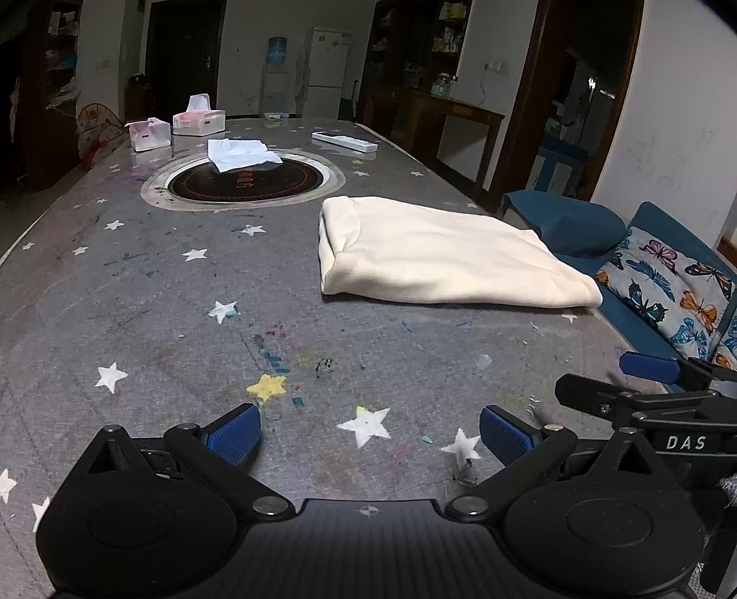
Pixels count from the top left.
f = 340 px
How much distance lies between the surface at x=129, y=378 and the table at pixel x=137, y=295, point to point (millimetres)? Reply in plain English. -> The distance is about 87mm.
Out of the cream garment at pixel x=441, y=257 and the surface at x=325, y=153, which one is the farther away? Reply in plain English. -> The surface at x=325, y=153 is the farther one.
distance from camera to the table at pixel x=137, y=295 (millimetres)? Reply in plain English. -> Estimated at 224mm.
